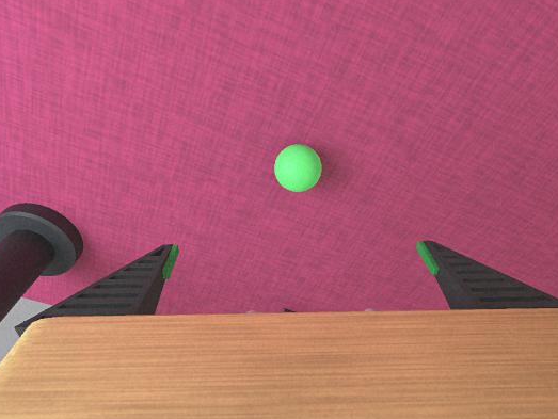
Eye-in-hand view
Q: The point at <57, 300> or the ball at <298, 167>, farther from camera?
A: the point at <57, 300>
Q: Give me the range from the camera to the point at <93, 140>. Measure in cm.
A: approximately 32.0 centimeters
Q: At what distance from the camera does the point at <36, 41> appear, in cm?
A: approximately 27.4 centimeters
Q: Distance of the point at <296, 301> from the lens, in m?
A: approximately 0.433 meters
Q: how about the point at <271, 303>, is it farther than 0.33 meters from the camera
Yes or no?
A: yes
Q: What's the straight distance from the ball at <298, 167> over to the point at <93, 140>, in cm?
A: approximately 19.7 centimeters
